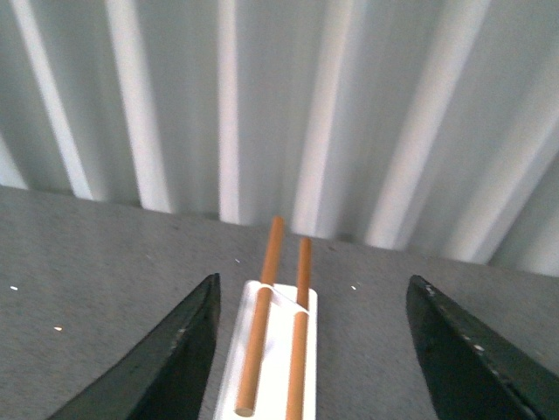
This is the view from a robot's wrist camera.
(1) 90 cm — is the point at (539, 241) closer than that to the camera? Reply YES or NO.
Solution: YES.
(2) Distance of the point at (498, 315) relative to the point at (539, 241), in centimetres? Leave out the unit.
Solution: 15.9
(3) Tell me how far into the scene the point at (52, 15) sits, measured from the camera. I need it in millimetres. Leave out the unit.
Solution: 484
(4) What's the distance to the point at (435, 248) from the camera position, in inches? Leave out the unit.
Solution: 24.8
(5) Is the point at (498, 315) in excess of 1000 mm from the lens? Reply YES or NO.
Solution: NO.
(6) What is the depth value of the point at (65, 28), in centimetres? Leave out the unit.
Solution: 49.7
